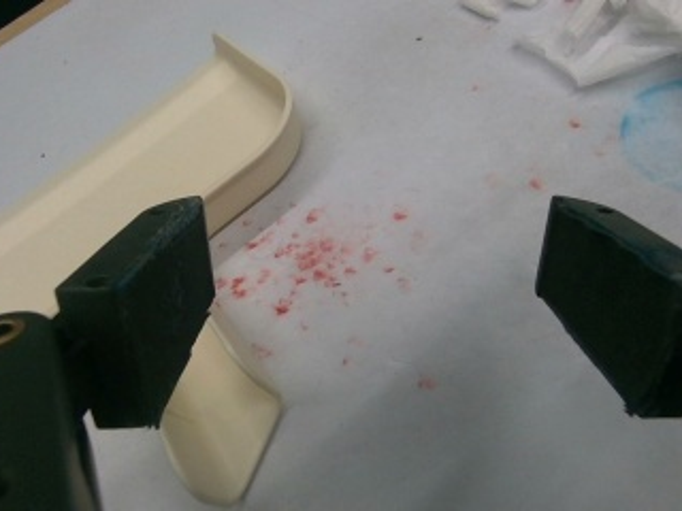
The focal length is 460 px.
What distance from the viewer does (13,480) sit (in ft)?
0.157

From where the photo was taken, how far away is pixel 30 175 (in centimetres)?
23.7

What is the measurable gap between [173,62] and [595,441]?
0.854ft

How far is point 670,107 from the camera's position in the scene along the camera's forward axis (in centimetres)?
15.1

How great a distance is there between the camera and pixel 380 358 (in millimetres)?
135

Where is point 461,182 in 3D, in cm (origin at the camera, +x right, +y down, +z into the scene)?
(4.2, -2.5, 15.9)

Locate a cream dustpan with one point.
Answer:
(114, 201)

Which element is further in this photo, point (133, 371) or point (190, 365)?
point (190, 365)

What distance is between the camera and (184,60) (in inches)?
10.00

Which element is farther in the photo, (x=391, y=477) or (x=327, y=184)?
(x=327, y=184)

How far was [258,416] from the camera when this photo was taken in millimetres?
135

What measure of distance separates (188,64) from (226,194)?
0.124m

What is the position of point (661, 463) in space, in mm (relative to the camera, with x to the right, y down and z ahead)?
(73, 47, 103)

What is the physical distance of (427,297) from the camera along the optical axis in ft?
0.461

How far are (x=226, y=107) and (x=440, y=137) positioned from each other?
0.104 m

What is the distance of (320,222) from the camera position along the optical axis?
167mm

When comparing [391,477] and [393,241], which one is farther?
[393,241]

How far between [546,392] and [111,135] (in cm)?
22.6
